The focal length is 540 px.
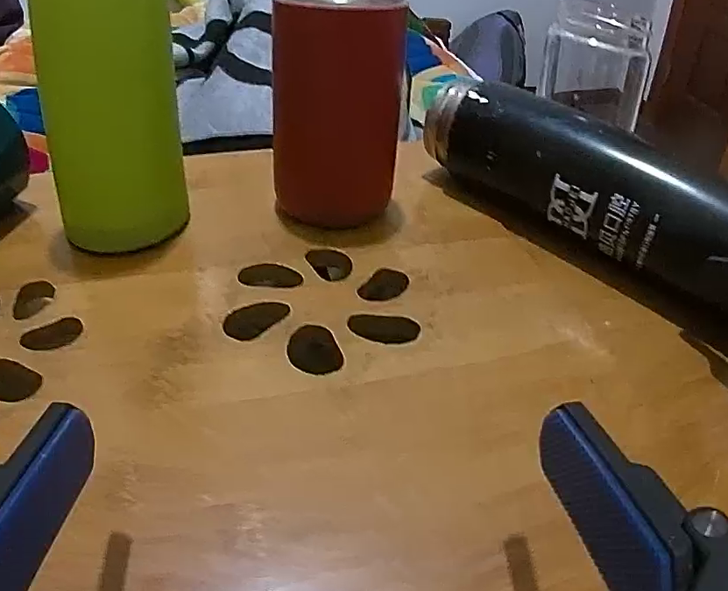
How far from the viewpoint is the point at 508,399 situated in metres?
0.181

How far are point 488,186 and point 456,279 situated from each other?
0.075 meters

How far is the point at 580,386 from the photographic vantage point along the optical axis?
18.7 cm

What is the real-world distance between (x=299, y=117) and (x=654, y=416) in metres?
0.190

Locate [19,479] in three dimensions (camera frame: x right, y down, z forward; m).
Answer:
(-0.059, 0.034, 0.076)

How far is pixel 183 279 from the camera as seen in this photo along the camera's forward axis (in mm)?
219

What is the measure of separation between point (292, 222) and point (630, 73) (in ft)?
0.702

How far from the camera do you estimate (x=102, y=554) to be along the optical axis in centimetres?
12.2

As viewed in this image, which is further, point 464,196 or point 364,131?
point 464,196

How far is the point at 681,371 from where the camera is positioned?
0.196 meters

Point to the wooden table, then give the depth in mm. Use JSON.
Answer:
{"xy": [318, 521], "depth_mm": 140}

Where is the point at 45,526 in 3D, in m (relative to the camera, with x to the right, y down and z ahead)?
(-0.057, 0.044, 0.080)

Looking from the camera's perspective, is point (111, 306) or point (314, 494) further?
point (111, 306)

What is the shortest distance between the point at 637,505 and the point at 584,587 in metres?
0.069

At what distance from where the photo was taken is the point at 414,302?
0.220 m

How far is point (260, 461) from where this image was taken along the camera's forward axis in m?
0.154

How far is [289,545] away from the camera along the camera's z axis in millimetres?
134

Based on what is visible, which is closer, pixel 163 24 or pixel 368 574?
pixel 368 574
